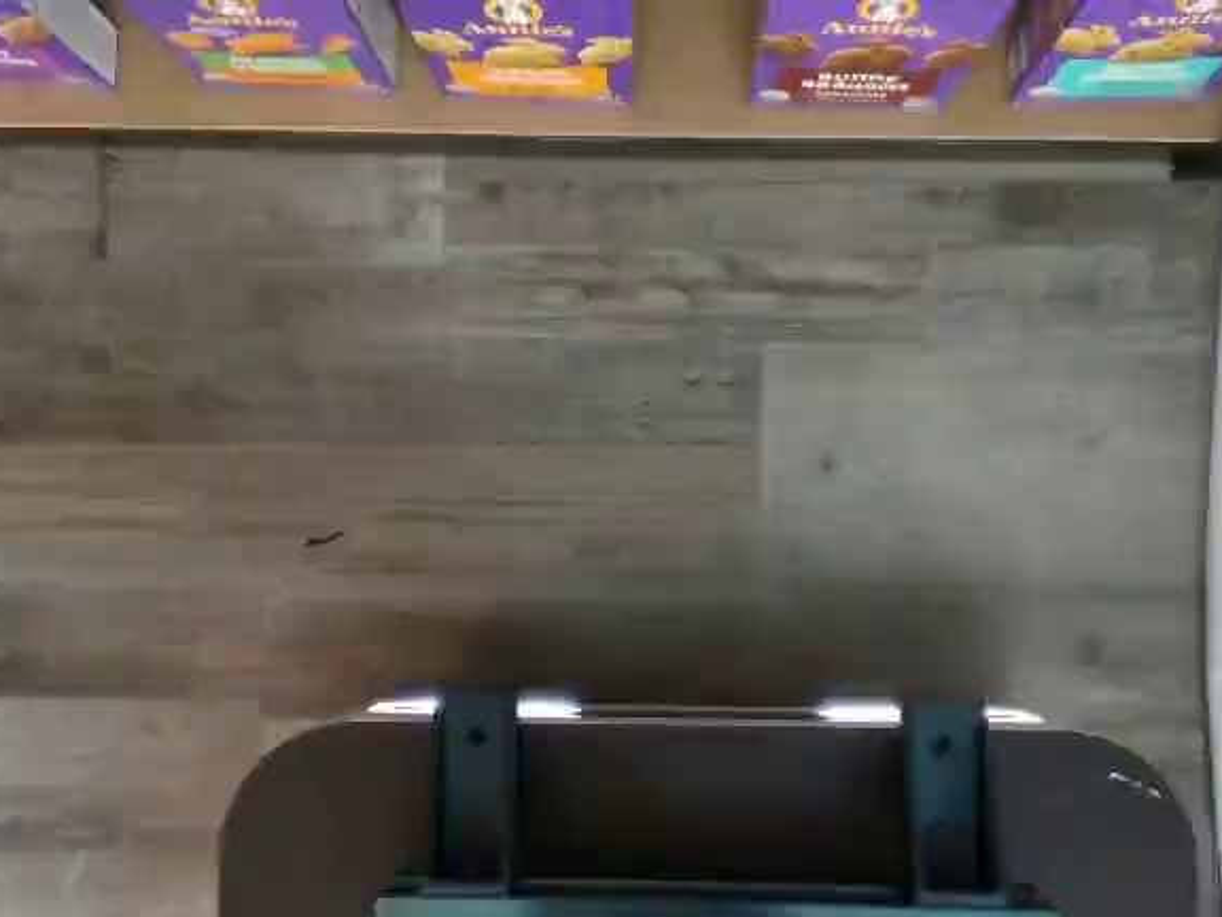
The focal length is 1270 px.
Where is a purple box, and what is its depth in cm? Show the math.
Position in the image: (486, 47)
Edge pixels: (423, 52), (633, 52)
Apparent size = 633 - 423 = 210 px
Physical size: about 13.6 cm
Distance from the camera = focal length * physical size / apparent size = 1270 * 13.6 / 210 = 82.2 cm
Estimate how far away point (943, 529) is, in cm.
98.9
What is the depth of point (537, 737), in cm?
66.1
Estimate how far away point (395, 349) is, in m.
1.000
